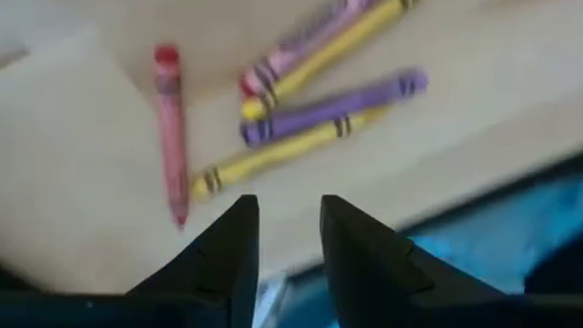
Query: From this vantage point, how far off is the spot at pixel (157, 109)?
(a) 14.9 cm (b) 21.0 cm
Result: a
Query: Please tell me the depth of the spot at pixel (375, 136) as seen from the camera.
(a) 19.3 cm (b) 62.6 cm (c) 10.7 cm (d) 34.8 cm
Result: a
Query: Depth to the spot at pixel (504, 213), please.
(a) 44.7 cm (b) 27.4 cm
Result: b
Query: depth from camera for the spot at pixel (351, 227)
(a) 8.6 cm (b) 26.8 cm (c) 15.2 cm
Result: a
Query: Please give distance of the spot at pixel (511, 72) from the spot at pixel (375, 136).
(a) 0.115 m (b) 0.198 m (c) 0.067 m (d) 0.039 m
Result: c
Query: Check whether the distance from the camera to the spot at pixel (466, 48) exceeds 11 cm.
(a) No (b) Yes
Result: b
